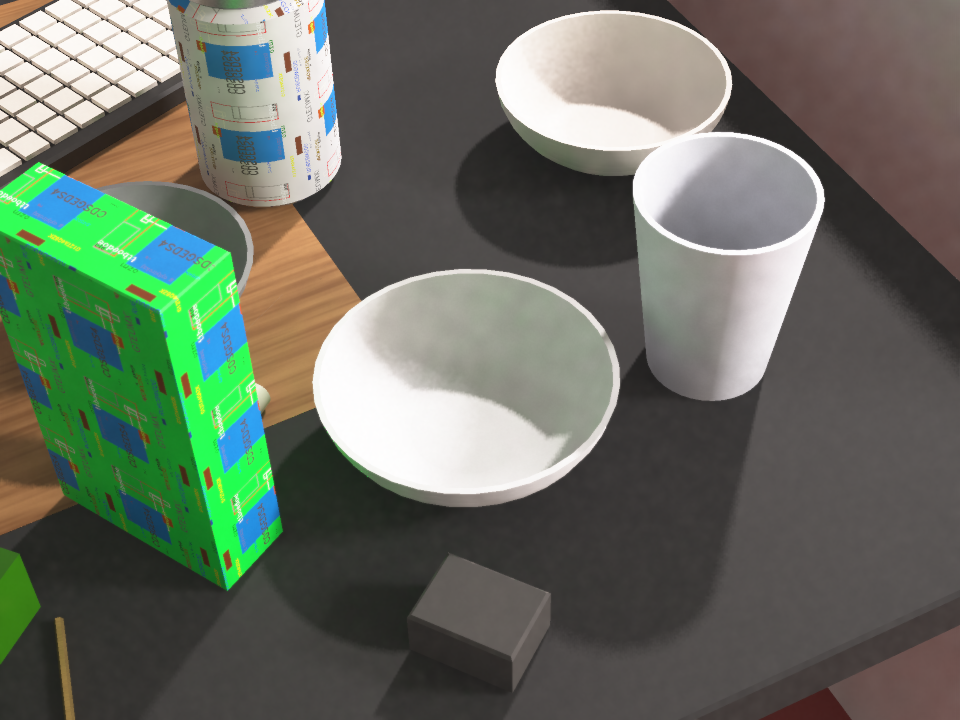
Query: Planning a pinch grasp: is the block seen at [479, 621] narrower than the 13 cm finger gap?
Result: yes
